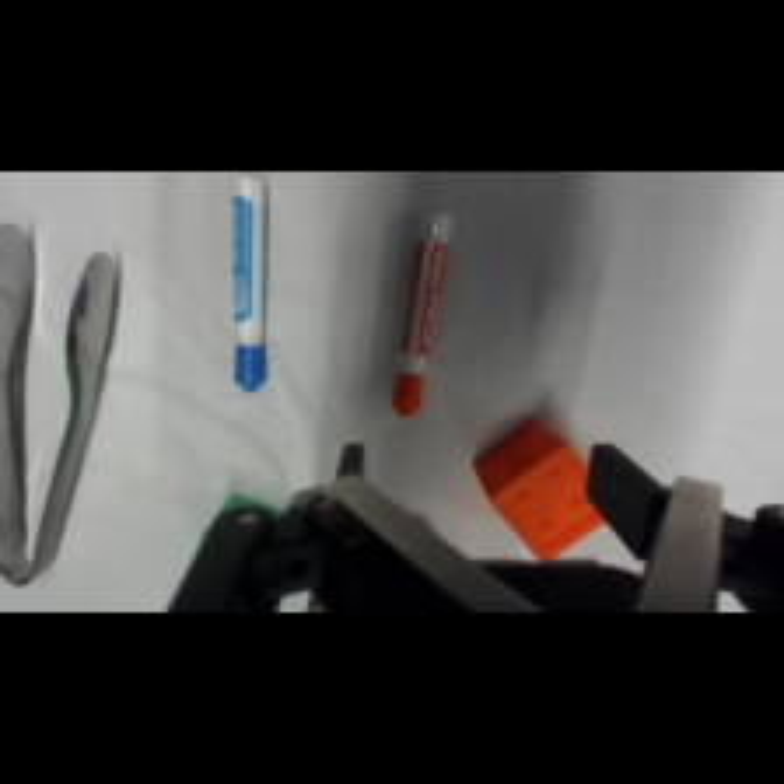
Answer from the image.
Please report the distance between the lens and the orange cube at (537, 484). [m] About 0.248 metres
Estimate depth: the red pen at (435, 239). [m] About 0.247 metres
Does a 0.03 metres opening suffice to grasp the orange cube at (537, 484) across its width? No
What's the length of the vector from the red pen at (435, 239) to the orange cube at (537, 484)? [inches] About 6.1 inches
